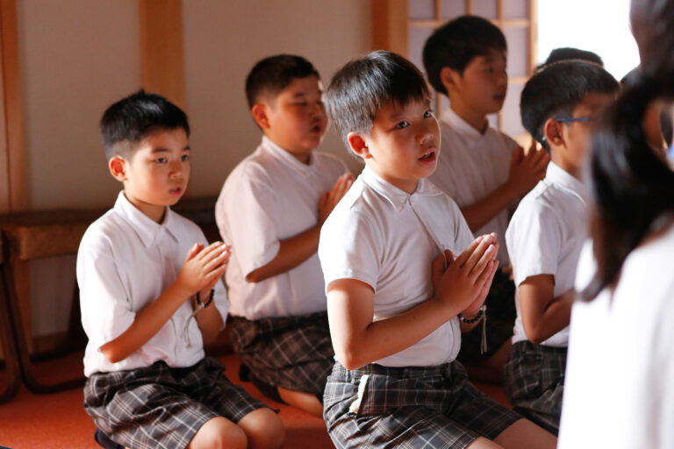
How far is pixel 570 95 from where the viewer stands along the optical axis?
2.00 metres

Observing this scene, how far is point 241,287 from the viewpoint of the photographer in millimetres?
2611

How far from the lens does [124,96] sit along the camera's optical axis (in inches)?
133

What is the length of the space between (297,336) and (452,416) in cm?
94

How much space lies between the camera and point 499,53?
9.41 feet

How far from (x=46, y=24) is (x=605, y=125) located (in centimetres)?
291

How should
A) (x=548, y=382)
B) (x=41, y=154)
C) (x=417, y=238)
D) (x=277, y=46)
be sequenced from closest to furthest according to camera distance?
(x=417, y=238)
(x=548, y=382)
(x=41, y=154)
(x=277, y=46)

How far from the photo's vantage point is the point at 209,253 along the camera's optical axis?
1.93 metres

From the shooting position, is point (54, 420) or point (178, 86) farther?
point (178, 86)

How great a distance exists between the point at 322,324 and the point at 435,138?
1139 mm

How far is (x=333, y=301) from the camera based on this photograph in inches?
57.1

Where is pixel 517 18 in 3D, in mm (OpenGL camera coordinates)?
(1092, 1246, -4840)

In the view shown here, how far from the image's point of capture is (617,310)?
69 centimetres

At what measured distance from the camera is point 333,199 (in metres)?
2.51

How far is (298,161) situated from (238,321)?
0.57 meters

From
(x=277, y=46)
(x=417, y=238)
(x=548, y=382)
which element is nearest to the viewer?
(x=417, y=238)

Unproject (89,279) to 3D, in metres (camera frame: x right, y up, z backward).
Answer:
(-0.61, -0.14, -1.98)

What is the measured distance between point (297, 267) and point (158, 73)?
4.32ft

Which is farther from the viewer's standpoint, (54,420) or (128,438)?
(54,420)

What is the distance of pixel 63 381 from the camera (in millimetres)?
2936

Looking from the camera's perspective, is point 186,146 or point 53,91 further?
point 53,91

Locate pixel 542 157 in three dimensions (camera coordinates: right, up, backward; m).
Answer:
(0.68, 0.22, -2.65)

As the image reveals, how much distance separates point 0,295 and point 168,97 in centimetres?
112
